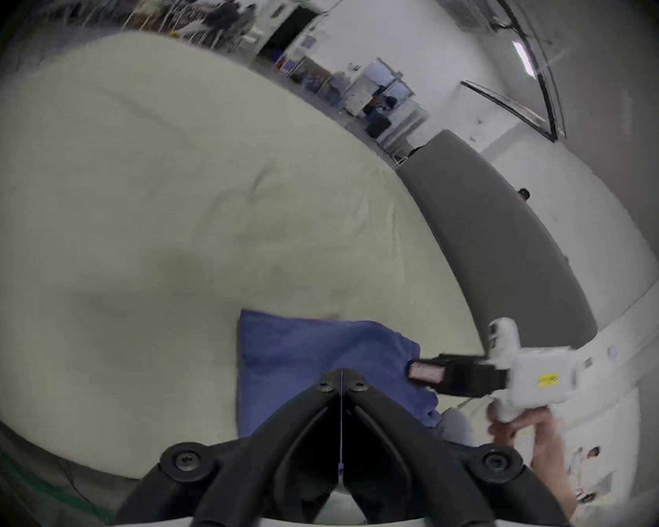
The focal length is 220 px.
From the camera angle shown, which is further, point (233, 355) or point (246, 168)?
point (246, 168)

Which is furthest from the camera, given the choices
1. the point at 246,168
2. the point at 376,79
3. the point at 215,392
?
the point at 376,79

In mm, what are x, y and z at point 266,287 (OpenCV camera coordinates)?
(-75, 28, 258)

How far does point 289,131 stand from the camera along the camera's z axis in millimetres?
601

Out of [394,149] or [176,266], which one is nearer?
[176,266]

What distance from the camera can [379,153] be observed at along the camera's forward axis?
545.8 centimetres

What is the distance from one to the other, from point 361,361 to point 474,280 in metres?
0.850

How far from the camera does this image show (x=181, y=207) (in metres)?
0.230

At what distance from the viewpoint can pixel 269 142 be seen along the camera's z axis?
18.64 inches

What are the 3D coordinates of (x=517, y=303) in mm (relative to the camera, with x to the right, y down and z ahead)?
(766, 156, 679)

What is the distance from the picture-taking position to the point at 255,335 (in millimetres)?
208

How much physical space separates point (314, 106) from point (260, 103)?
4.466 metres

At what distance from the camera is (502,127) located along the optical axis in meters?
5.136

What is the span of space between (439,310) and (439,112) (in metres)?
8.240

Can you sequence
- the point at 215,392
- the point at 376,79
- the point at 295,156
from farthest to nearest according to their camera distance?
the point at 376,79
the point at 295,156
the point at 215,392

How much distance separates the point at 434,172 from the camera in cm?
121.5

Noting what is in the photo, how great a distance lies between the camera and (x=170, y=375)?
0.450ft

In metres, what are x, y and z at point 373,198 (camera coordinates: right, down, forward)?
(0.148, -0.222, 0.726)

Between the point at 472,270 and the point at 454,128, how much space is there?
8.301m

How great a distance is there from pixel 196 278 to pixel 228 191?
157 millimetres

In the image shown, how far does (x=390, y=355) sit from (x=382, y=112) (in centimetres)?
820.0

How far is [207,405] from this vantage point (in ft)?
0.470

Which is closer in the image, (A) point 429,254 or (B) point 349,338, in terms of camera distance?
(B) point 349,338
